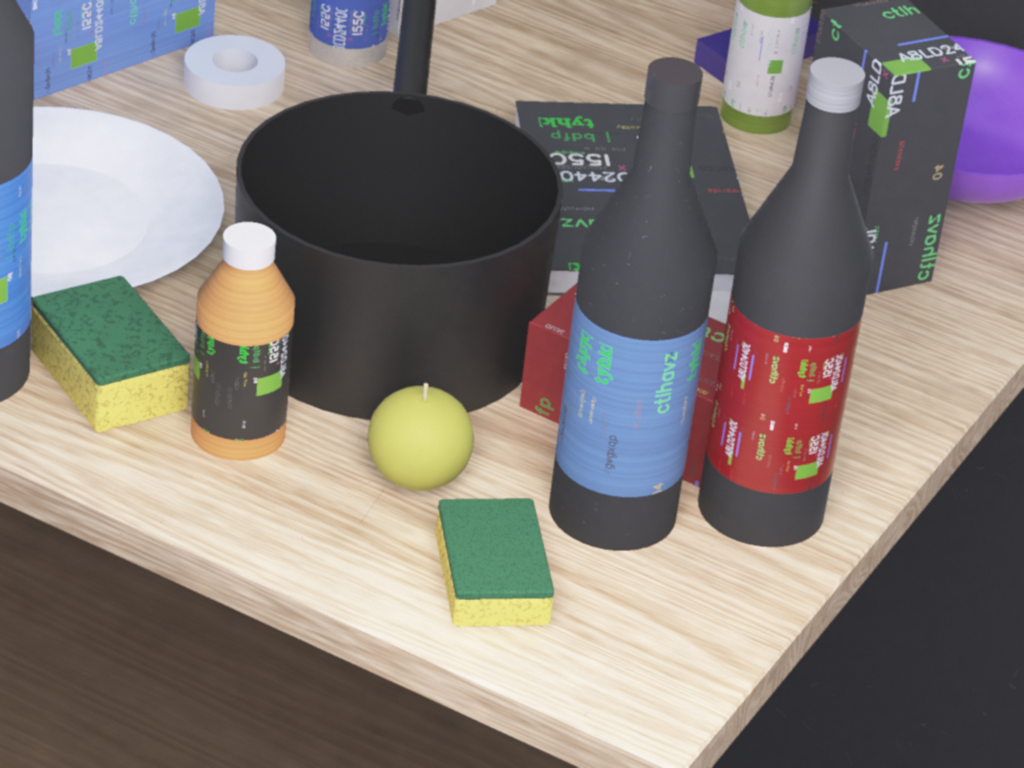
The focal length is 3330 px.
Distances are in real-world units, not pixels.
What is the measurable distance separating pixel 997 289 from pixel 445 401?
1.469ft

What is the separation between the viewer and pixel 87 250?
6.993ft

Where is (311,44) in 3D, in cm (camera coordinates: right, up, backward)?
(-14.2, 24.1, -236.3)

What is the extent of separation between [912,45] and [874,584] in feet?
2.512

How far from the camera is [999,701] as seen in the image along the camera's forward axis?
2.766 m

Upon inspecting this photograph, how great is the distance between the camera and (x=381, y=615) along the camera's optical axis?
1872 mm

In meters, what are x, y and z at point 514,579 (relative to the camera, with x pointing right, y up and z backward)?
(0.001, -0.109, -1.867)

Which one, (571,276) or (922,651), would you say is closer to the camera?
(571,276)

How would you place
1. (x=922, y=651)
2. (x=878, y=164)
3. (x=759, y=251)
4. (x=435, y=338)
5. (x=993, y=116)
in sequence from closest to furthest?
1. (x=759, y=251)
2. (x=435, y=338)
3. (x=878, y=164)
4. (x=993, y=116)
5. (x=922, y=651)

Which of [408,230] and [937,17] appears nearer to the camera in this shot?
[408,230]

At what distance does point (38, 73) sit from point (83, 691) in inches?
35.86

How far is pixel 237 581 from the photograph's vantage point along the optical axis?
1.895 metres

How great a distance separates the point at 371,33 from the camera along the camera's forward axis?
2345 millimetres

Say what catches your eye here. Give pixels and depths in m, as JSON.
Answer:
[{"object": "sponge", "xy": [110, 353], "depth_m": 1.980}, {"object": "bottle", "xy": [791, 333], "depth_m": 1.867}]

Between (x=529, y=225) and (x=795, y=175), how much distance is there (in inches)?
11.82

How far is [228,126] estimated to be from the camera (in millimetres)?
2277

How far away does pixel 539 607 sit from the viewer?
1.867 m

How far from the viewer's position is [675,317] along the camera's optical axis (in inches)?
72.71
